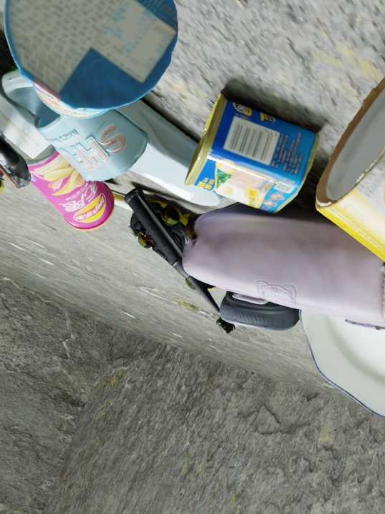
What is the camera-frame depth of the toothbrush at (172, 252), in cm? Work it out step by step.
Opposite edges: (131, 218), (234, 326)
Real size across the view ≈ 18.3 cm
Size in the image = √((234 − 131)² + (326 − 218)²) = 149 px
Focal length ≈ 650 px
Distance from the camera = focal length × real size / size in the image = 650 × 18.3 / 149 = 79.8 cm
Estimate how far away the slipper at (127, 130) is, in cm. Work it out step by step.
Opposite edges: (3, 77), (221, 203)
Real size across the view ≈ 23.1 cm
Size in the image = √((221 − 3)² + (203 − 77)²) = 252 px
Distance from the camera = focal length × real size / size in the image = 650 × 23.1 / 252 = 59.6 cm
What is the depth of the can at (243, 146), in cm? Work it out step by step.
Opposite edges: (200, 138), (305, 179)
Real size across the view ≈ 9.1 cm
Size in the image = √((305 − 200)² + (179 − 138)²) = 113 px
Distance from the camera = focal length × real size / size in the image = 650 × 9.1 / 113 = 52.3 cm
